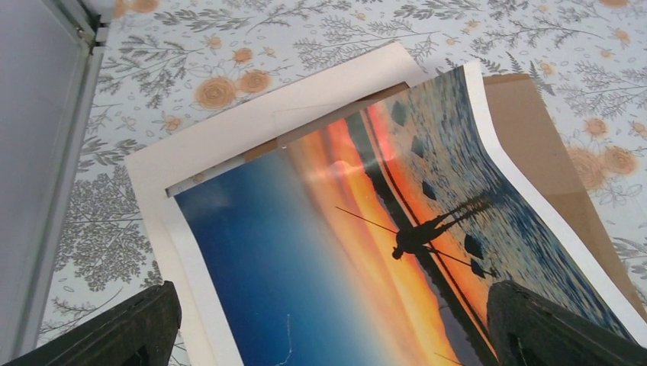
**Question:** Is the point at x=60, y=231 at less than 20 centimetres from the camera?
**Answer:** no

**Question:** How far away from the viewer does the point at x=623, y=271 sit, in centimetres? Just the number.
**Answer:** 27.1

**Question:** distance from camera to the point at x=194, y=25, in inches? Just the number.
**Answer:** 14.5

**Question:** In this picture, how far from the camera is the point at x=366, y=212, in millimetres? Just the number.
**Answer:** 282

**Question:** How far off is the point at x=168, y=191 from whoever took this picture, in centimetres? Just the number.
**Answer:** 29.1

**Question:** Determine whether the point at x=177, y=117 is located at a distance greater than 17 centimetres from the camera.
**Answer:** yes

